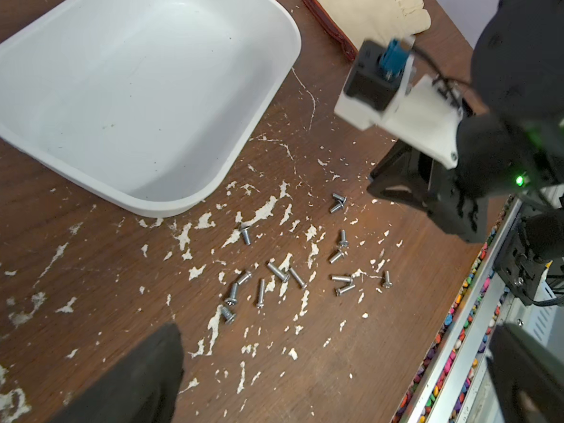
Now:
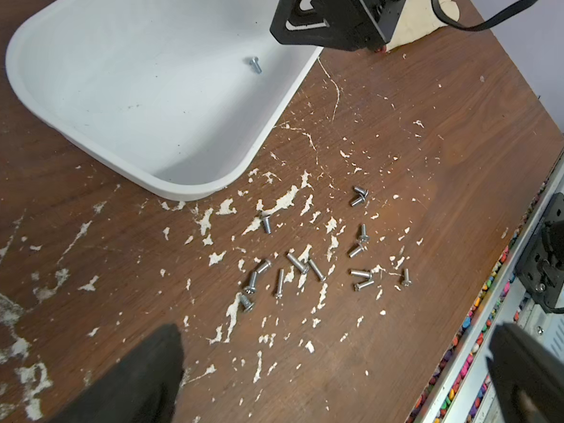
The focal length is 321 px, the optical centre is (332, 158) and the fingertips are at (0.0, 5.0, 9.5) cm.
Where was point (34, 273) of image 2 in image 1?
[9, 299]
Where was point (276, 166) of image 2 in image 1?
[254, 178]
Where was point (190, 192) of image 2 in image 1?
[167, 208]
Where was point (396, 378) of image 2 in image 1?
[381, 379]
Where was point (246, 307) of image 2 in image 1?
[227, 319]
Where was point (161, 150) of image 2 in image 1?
[136, 169]
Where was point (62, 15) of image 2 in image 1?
[32, 40]
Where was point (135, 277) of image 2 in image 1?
[114, 296]
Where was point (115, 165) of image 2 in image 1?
[90, 186]
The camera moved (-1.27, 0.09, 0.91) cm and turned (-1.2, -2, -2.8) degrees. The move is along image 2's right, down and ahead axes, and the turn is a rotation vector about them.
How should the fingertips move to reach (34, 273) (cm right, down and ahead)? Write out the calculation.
Match in image 1: (9, 299)
Lens distortion: small
With the camera's turn undone = (9, 299) rotated by (1.2, 2, 2.8) degrees = (27, 272)
Disparity in x = 27 − 34 = -7 px, too small to triangulate
Depth ≈ 21.1 cm
Right of the camera ≈ -19.7 cm
Down from the camera ≈ 7.1 cm
Offset = (right, down, depth) − fingertips = (-19.7, 7.1, 21.1) − (0.0, 5.0, 9.5) = (-19.7, 2.1, 11.6) cm
If I closed now, would that point be between the fingertips? no
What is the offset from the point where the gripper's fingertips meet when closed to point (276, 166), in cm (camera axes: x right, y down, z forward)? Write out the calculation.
Match in image 1: (254, 178)
Lens distortion: small, but non-square pixels can throw off triangulation
Depth ≈ 31.7 cm
Right of the camera = (x − centre x) × depth ÷ focal length = (276 − 332) × 31.7 ÷ 321 = -5.5 cm
Down from the camera = (y − centre y) × depth ÷ focal length = (166 − 158) × 31.7 ÷ 321 = 0.8 cm
Offset = (right, down, depth) − fingertips = (-5.5, 0.8, 31.7) − (0.0, 5.0, 9.5) = (-5.5, -4.2, 22.2) cm
If I closed now, would that point be between the fingertips? no
